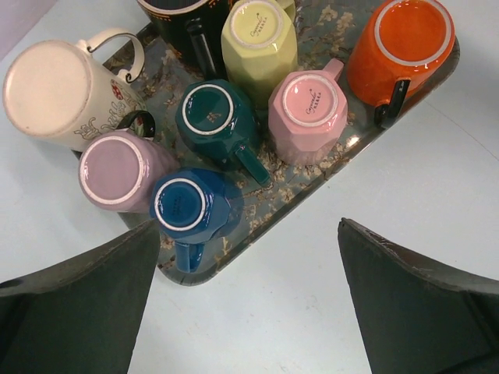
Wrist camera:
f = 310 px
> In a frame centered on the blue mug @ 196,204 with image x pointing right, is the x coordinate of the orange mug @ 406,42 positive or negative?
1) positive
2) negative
1)
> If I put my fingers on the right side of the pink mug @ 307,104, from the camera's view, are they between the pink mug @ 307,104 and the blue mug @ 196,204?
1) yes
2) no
2)
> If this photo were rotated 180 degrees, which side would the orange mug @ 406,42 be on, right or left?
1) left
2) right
1)
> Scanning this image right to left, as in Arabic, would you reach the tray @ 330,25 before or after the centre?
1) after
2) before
2)
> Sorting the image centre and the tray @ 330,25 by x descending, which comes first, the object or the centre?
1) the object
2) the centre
1)
